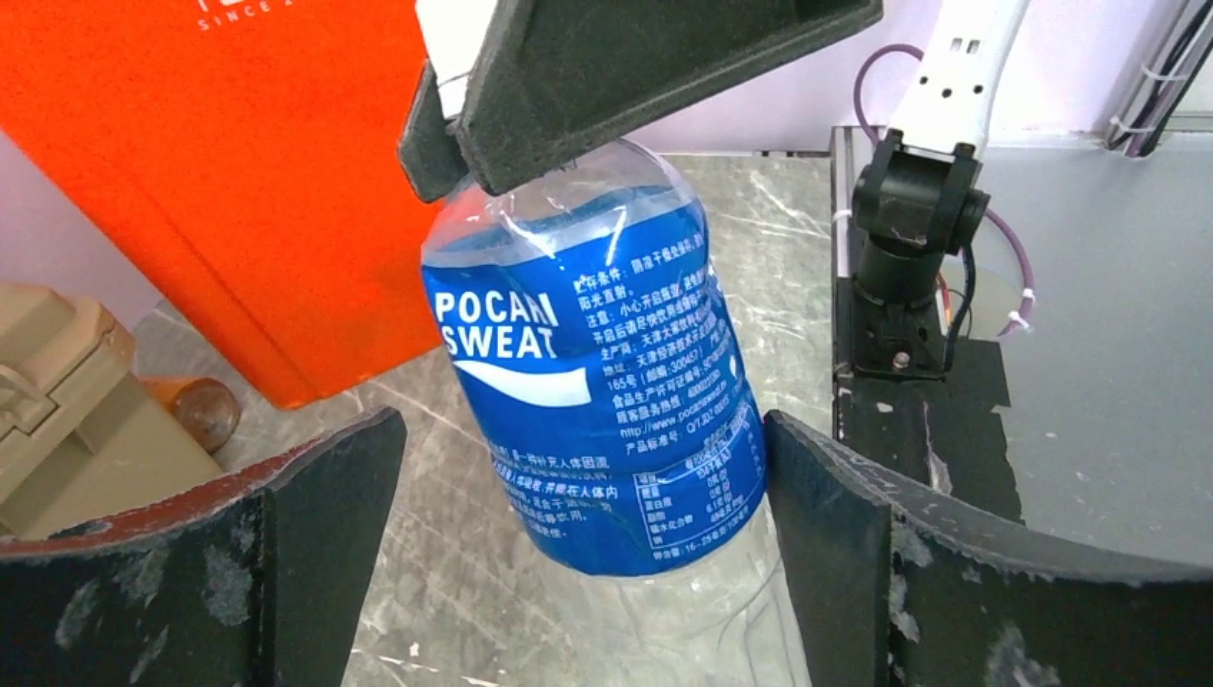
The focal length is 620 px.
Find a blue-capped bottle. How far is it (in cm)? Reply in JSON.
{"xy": [578, 308], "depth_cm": 10.2}
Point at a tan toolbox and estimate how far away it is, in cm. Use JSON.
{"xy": [99, 454], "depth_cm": 37.9}
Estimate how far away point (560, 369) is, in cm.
10.7
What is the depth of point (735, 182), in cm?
69.5
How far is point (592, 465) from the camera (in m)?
0.114
